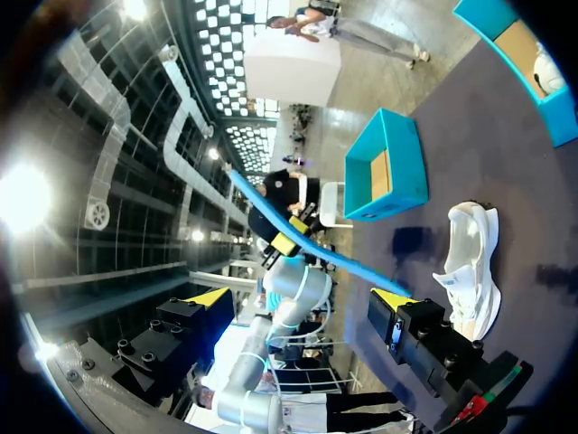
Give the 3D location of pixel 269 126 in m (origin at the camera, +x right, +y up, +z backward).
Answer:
(-1.339, 4.002, -7.128)

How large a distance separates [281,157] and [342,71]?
14.226 feet

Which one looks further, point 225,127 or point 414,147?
point 225,127

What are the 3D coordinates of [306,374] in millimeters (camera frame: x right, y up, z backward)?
(81, -2535, -2421)

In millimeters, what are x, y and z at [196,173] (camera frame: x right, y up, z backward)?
(-3750, 1751, -5875)

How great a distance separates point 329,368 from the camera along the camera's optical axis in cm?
268.4

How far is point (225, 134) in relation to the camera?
716.0 cm

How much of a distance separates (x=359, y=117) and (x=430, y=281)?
3.276 m

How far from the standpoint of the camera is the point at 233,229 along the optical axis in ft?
25.182

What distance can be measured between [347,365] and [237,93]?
8153 millimetres

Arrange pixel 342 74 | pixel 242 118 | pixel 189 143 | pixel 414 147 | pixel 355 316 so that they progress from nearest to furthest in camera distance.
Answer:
1. pixel 414 147
2. pixel 355 316
3. pixel 342 74
4. pixel 189 143
5. pixel 242 118

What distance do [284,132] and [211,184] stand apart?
3.642 m

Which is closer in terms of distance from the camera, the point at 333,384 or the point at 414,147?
the point at 414,147

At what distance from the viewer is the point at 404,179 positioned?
451 mm

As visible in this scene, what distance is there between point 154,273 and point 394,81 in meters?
7.225

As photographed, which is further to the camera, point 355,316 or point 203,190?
point 203,190

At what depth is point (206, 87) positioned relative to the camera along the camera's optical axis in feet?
16.087

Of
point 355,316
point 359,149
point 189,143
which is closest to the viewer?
point 359,149

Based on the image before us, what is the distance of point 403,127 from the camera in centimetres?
48.9

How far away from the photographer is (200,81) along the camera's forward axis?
445.9cm

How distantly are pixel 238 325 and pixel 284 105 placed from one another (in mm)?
7436

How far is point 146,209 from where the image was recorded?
4.040 meters

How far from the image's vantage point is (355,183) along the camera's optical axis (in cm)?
81.6
